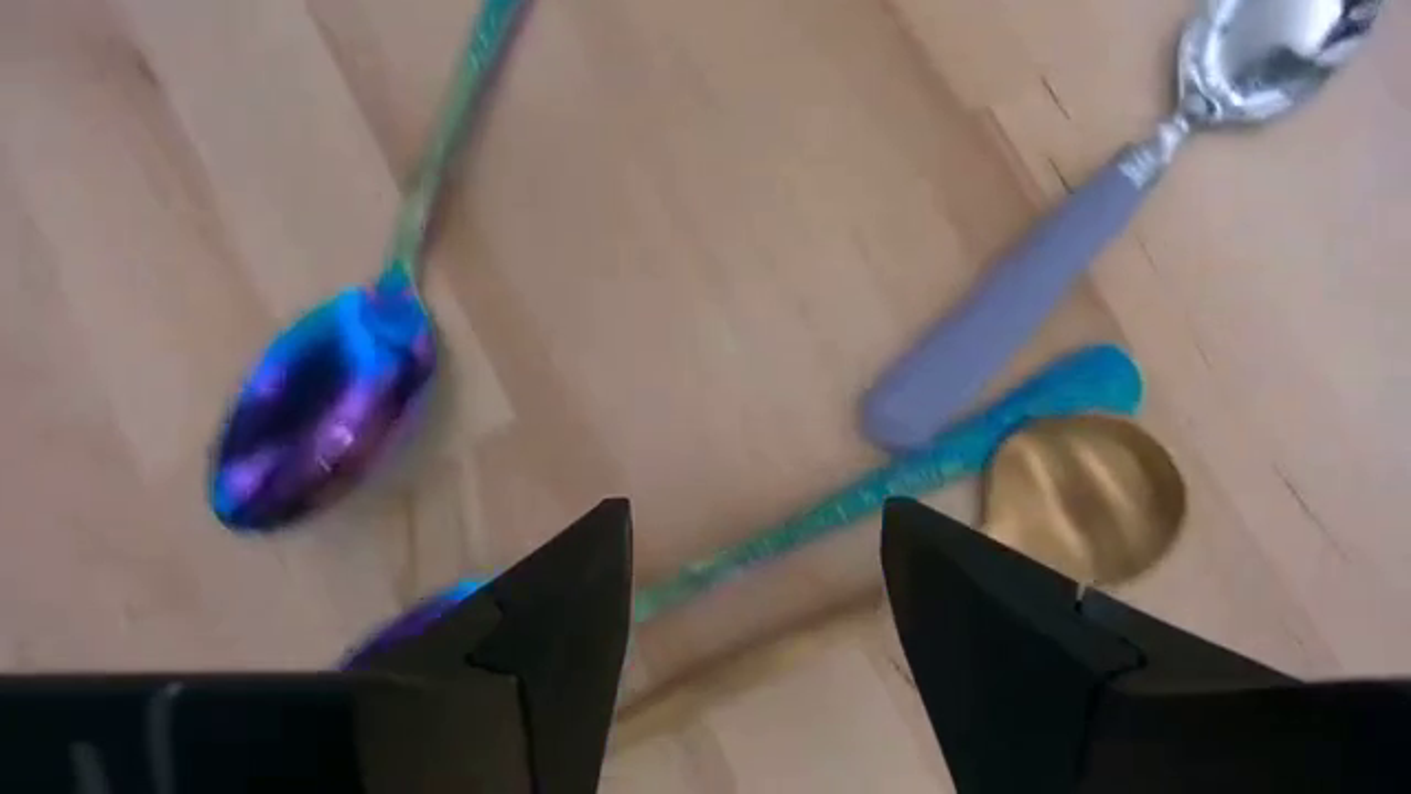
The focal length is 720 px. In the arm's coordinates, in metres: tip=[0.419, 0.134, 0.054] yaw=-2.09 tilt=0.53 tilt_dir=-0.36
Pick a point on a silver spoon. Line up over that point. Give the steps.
Silver spoon: pixel (1262, 51)
Going straight down, the gripper lands at: (768, 521)
Error right in the picture ≈ 0.116 m
Error up in the picture ≈ 0.109 m
Picture right, in the arm's axes = (cos(yaw), sin(yaw)) = (cos(-2.09), sin(-2.09)) = (-0.496, -0.868)
Picture up, in the arm's axes = (-sin(yaw), cos(yaw)) = (0.868, -0.496)
Move = error right · picture right + error up · picture up = 0.116 · (-0.496, -0.868) + 0.109 · (0.868, -0.496) = (0.037, -0.155) m
New position = tip + move = (0.419, 0.134) + (0.037, -0.155) = (0.456, -0.021) m
Length of the move = √(0.037² + (-0.155)²) = 0.159 m
Lined up before moving (within 0.02 m)? 0.159 ≥ 0.02, so no
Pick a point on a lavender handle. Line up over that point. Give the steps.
Lavender handle: pixel (933, 382)
Going straight down, the gripper lands at: (768, 521)
Error right in the picture ≈ 0.039 m
Error up in the picture ≈ 0.033 m
Picture right, in the arm's axes = (cos(yaw), sin(yaw)) = (cos(-2.09), sin(-2.09)) = (-0.496, -0.868)
Picture up, in the arm's axes = (-sin(yaw), cos(yaw)) = (0.868, -0.496)
Move = error right · picture right + error up · picture up = 0.039 · (-0.496, -0.868) + 0.033 · (0.868, -0.496) = (0.009, -0.050) m
New position = tip + move = (0.419, 0.134) + (0.009, -0.050) = (0.428, 0.084) m
Length of the move = √(0.009² + (-0.050)²) = 0.051 m
Lined up before moving (within 0.02 m)? 0.051 ≥ 0.02, so no
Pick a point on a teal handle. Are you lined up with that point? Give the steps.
Teal handle: pixel (1090, 382)
Going straight down, the gripper lands at: (768, 521)
Error right in the picture ≈ 0.076 m
Error up in the picture ≈ 0.033 m
Picture right, in the arm's axes = (cos(yaw), sin(yaw)) = (cos(-2.09), sin(-2.09)) = (-0.496, -0.868)
Picture up, in the arm's axes = (-sin(yaw), cos(yaw)) = (0.868, -0.496)
Move = error right · picture right + error up · picture up = 0.076 · (-0.496, -0.868) + 0.033 · (0.868, -0.496) = (-0.009, -0.082) m
New position = tip + move = (0.419, 0.134) + (-0.009, -0.082) = (0.410, 0.052) m
Length of the move = √((-0.009)² + (-0.082)²) = 0.082 m
Lined up (within 0.02 m)? 0.082 ≥ 0.02, so no
